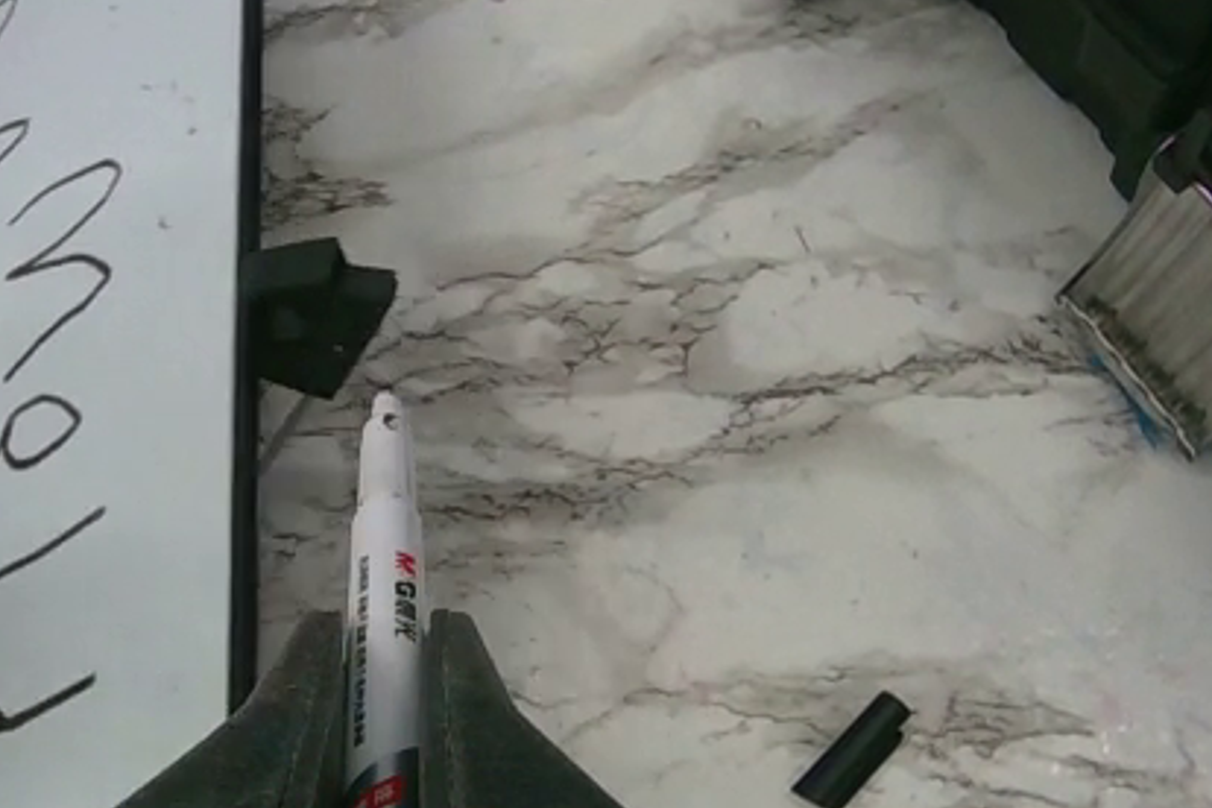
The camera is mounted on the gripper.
Side to side, the width of the small black clip located at [314, 305] is about 1.4 inches.
In the comparison between the black marker cap and the small black clip located at [314, 305], the closer to the camera is the small black clip.
